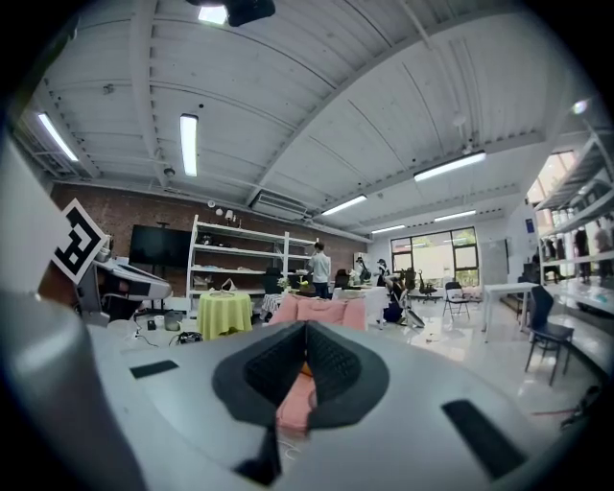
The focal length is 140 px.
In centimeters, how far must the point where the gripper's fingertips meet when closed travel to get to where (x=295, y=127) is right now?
218.1

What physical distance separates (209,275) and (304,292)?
1830 mm

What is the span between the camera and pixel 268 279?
9.019 ft

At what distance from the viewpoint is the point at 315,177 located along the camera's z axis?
2691 mm

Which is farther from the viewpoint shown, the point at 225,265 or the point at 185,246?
the point at 225,265

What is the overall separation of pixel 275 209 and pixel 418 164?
10.240 feet

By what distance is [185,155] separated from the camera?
4.513ft

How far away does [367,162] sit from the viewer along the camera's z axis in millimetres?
2174

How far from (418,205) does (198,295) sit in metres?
5.982

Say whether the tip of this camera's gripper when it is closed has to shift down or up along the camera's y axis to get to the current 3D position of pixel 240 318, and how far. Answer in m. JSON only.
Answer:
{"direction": "down", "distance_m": 0.723}

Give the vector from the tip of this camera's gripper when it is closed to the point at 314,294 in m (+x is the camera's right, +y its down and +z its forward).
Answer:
(0.076, 0.636, 1.950)

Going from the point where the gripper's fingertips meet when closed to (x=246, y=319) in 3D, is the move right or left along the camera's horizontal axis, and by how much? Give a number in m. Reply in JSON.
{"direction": "left", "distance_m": 0.726}

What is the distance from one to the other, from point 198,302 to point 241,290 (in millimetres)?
1014

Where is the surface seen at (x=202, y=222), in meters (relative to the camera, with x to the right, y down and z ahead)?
(-2.379, -0.576, 2.792)

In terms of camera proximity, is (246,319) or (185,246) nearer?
(246,319)

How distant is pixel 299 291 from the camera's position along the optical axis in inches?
86.23

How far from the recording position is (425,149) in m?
1.624

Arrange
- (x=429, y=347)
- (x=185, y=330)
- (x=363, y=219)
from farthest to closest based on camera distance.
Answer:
(x=363, y=219), (x=185, y=330), (x=429, y=347)

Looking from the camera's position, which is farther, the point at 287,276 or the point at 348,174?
the point at 287,276

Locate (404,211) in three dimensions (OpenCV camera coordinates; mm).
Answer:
(2870, -1100, 3870)

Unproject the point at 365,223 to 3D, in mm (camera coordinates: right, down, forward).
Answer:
(1945, -835, 4859)

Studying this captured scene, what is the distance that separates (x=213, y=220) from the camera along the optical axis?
2.939 meters

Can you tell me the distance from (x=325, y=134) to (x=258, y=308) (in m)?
3.406

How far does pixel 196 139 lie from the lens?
1.207 meters

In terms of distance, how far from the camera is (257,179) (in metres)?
2.690

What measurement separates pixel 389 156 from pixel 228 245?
10.795 feet

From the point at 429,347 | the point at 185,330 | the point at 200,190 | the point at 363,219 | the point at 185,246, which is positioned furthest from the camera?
the point at 363,219
